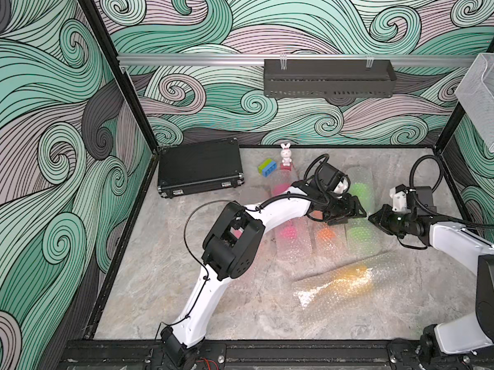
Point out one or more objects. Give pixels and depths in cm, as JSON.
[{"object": "yellow wine glass wrapped", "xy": [355, 279], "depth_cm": 79.5}, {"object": "black hard case", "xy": [217, 162], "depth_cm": 121.9}, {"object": "green blue toy block", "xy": [266, 168], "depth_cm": 114.8}, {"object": "bubble wrap of yellow glass", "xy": [381, 284], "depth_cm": 80.2}]
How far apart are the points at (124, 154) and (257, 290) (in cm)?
65.9
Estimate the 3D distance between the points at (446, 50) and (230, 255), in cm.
92.3
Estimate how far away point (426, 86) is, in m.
1.07
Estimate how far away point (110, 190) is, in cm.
97.5
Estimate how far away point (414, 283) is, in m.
0.88
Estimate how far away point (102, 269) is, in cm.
92.8
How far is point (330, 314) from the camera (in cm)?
79.5
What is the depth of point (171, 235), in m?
0.97
